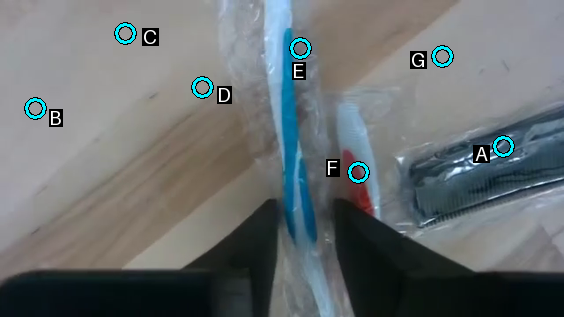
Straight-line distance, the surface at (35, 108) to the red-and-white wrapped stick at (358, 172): 11 cm.
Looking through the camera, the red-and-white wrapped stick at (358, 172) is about 9 cm away.
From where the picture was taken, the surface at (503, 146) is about 10 cm away.
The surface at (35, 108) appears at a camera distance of 9 cm.
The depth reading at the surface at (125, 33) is 9 cm.
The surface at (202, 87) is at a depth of 9 cm.
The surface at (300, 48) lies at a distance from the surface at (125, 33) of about 5 cm.
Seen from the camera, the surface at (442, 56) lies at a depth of 9 cm.
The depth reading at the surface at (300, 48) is 9 cm.
